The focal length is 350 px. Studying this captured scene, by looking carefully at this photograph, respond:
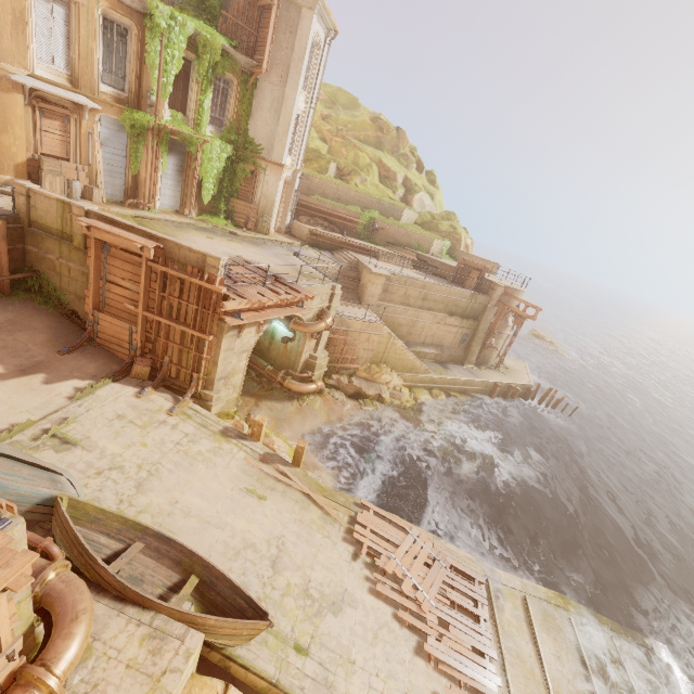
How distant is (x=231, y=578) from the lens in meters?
8.34

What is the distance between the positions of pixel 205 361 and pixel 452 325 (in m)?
19.6

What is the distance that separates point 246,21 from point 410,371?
2218cm

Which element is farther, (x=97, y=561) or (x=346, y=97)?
(x=346, y=97)

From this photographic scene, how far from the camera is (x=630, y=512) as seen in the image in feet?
71.4

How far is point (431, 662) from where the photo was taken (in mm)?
9539

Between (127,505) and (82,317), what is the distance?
833cm

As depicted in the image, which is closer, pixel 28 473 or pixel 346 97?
pixel 28 473

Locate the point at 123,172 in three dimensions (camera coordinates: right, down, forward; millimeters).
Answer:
(-11747, -9130, 18203)

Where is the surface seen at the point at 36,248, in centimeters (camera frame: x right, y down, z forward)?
(-1159, -366, 1295)

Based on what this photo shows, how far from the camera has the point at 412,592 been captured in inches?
428

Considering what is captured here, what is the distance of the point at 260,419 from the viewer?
13.0 metres

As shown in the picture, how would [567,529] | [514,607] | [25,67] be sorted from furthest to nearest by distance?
[567,529]
[25,67]
[514,607]

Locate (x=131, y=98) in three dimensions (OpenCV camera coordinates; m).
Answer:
(-10.54, -12.18, 16.98)

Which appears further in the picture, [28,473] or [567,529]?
[567,529]

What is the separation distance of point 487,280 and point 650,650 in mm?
22264

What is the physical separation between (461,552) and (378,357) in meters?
11.7

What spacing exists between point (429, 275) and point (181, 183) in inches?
726

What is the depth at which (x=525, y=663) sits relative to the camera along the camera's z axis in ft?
35.3

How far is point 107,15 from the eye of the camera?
15172 millimetres

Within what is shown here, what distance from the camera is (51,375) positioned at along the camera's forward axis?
1132 cm

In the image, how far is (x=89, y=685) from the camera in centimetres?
568

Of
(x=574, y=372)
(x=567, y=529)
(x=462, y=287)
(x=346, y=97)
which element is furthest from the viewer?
(x=574, y=372)
